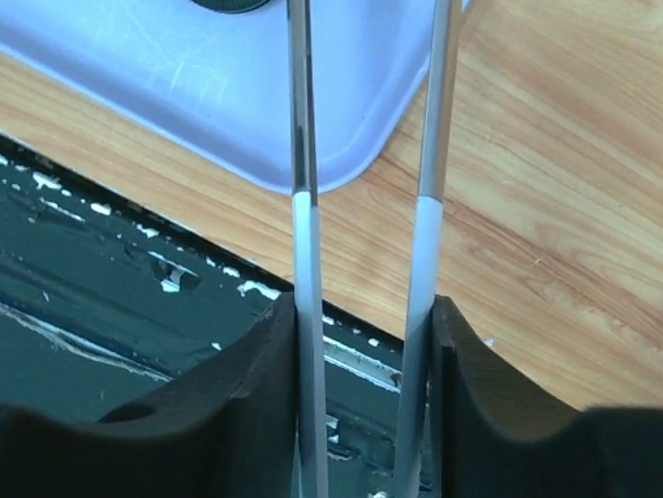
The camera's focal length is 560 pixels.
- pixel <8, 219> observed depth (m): 0.243
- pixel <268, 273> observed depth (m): 0.248
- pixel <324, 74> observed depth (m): 0.209
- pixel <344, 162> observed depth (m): 0.219
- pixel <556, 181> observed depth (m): 0.222
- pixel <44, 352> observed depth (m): 0.265
